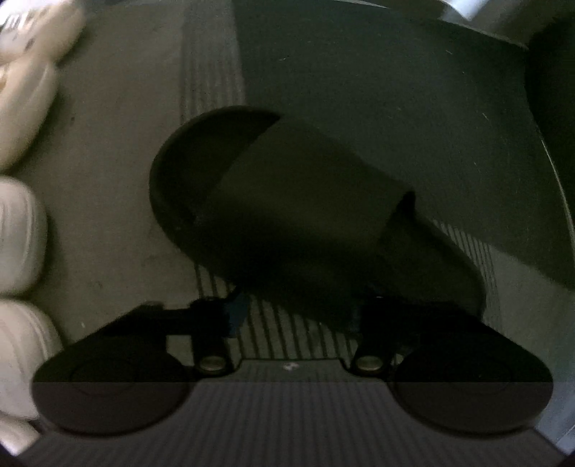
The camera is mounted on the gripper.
(1) Along the viewing direction, how far away is pixel x=331, y=115? Answer in a sentence.
Solution: Pixel x=331, y=115 sits about 0.258 m away.
(2) Please tell me the depth of pixel x=278, y=320 as seen from the camera. Answer in a sentence.
Solution: That's 0.184 m.
(3) Find the distance between pixel x=258, y=316 and the camera. Tell me briefly.
Solution: Depth: 0.183 m.
(4) camera to pixel x=171, y=44 distance pls
Answer in a sentence.
Solution: I'd say 0.248 m.
